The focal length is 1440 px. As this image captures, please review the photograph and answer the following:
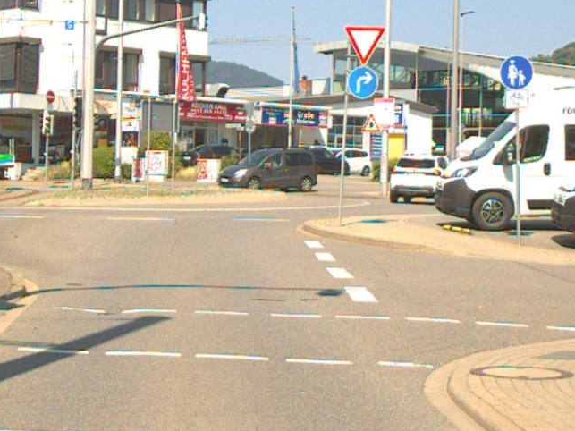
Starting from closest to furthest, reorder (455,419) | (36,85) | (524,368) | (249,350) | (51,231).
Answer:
1. (455,419)
2. (524,368)
3. (249,350)
4. (51,231)
5. (36,85)

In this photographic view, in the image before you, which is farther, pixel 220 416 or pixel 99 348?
pixel 99 348

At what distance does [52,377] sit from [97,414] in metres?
1.41

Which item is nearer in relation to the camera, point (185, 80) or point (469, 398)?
point (469, 398)

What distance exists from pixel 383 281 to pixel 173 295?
12.3 feet

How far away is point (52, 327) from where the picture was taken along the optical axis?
490 inches

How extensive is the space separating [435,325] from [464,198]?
14.2 meters

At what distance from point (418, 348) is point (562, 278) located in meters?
7.91

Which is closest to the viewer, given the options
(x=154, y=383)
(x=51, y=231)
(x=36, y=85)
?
(x=154, y=383)

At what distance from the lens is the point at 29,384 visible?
9520 millimetres

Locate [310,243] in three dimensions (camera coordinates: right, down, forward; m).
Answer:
(0.39, 0.47, 25.27)

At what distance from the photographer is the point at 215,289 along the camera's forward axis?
16.6 meters

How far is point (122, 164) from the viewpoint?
7094 centimetres

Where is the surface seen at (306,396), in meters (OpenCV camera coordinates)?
(0.12, 1.12, 9.46)

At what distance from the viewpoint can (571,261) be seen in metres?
23.3

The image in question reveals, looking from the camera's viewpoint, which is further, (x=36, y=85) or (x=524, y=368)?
(x=36, y=85)

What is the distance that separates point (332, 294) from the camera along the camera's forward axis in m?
16.4

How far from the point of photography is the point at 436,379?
10.6 metres

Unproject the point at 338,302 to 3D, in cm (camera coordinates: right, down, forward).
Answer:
(54, 90, 1564)

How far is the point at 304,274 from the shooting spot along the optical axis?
1886 centimetres

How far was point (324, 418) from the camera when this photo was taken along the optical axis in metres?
8.76

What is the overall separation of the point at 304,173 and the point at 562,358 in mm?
50342

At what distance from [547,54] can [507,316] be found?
11.7 metres
